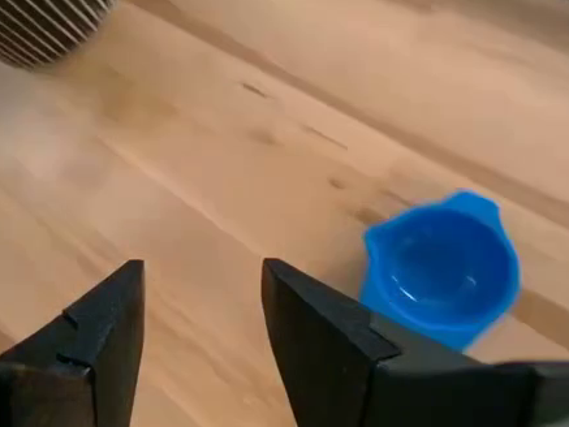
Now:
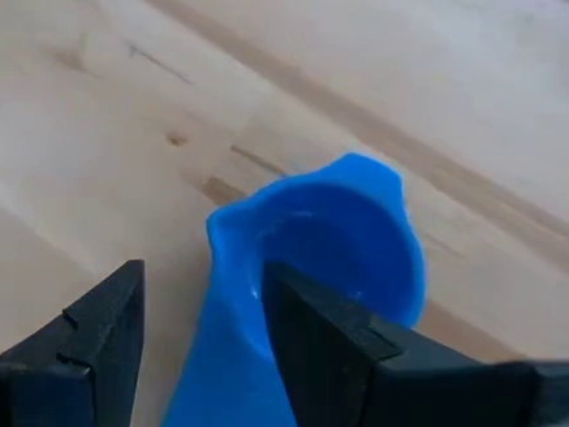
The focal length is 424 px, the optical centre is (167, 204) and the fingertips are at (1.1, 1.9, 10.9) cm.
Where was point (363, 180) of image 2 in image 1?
[471, 208]
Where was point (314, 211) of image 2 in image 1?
[436, 230]
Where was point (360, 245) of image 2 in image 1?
[473, 252]
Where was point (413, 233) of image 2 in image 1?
[512, 243]
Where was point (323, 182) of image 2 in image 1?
[441, 210]
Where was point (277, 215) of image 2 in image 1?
[410, 233]
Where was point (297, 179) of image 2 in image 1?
[422, 208]
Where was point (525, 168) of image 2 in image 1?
out of view
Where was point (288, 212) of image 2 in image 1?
[417, 231]
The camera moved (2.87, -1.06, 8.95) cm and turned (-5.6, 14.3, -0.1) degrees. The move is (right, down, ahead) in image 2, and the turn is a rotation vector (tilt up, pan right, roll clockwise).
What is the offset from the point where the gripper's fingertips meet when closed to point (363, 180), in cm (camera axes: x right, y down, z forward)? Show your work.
Same point in image 1: (471, 208)
Lens distortion: small, but there's too little parallax to triangulate reliably
Estimated depth ≈ 12.3 cm
Right of the camera = (x - centre x) × depth / focal length = (363 - 167) × 12.3 / 424 = 5.7 cm
Down from the camera = (y - centre y) × depth / focal length = (180 - 204) × 12.3 / 424 = -0.7 cm
From the fingertips = (right, down, depth) - fingertips = (5.7, -0.7, 12.3) - (1.1, 1.9, 10.9) = (4.6, -2.6, 1.4) cm
Would the fingertips close on that exact spot? no
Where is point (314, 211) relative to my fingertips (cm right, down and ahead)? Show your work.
Same point in image 1: (436, 230)
Lens distortion: small
Corrected for the turn = (436, 230) rotated by (5.6, -14.3, 0.1) degrees = (305, 188)
Shift in y = 188 - 211 = -23 px
Pixels from centre = 188 - 204 = -16 px
Depth = (focal length × move down - pixels from centre × move ahead) / shift = (424 × (-1.06) - (-16) × 8.95) / (-23) = (-449.44 - (-143.2)) / (-23) = -306.24 / (-23) = 13.3 cm
Right of the camera = (x - centre x) × depth / focal length = (314 - 167) × 13.3 / 424 = 4.6 cm
Down from the camera = (y - centre y) × depth / focal length = (211 - 204) × 13.3 / 424 = 0.2 cm
From the fingertips = (right, down, depth) - fingertips = (4.6, 0.2, 13.3) - (1.1, 1.9, 10.9) = (3.5, -1.7, 2.4) cm
Would the fingertips close on that exact spot? no
